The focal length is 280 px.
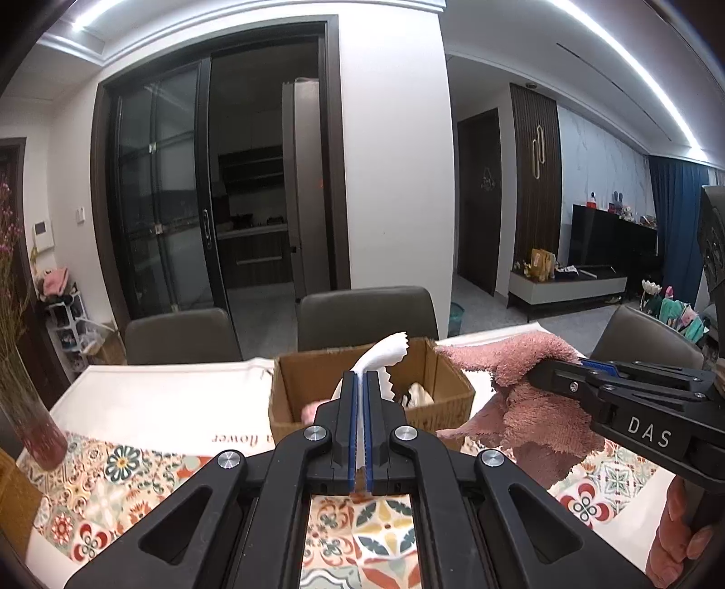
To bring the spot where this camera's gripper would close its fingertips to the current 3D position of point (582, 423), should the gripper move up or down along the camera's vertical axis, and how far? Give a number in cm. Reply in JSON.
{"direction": "down", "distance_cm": 3.2}

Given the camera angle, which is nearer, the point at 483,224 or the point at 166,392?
the point at 166,392

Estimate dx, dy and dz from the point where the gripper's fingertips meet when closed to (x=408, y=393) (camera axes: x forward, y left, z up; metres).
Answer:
(0.313, -0.081, -0.107)

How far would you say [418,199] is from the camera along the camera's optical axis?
53.27 inches

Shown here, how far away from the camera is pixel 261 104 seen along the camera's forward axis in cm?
252.7

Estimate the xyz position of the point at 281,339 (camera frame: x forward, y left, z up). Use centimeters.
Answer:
(222.3, 64.2, -25.8)

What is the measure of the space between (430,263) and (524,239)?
5.065ft

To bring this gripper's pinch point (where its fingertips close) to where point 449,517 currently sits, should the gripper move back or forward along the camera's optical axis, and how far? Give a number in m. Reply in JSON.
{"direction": "back", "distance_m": 0.088}

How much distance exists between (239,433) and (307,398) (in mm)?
154

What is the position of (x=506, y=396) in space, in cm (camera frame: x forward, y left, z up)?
(14.6, -8.9, -5.3)

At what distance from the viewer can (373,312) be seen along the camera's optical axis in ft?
2.431

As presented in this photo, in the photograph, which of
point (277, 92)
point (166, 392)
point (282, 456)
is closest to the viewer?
point (282, 456)

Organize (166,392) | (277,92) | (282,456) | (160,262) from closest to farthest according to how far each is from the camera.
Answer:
(282,456) → (166,392) → (160,262) → (277,92)

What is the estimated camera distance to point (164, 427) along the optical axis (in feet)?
1.350

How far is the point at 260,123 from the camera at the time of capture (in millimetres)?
2719

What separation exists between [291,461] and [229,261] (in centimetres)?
355.3

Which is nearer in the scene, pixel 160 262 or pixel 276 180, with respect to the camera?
pixel 160 262

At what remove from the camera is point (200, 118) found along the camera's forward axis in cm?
107.0

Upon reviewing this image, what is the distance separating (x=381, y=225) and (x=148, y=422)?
1.293m

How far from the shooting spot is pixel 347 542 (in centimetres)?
25.1

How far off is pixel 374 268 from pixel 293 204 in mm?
613

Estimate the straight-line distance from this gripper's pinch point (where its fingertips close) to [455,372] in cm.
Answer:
24.6

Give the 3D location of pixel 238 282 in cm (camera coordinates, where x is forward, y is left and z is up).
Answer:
(327.4, 152.6, 31.8)

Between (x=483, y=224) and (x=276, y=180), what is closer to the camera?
(x=483, y=224)

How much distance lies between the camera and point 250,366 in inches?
24.52

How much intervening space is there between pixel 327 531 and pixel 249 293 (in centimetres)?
332.3

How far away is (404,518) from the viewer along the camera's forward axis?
280mm
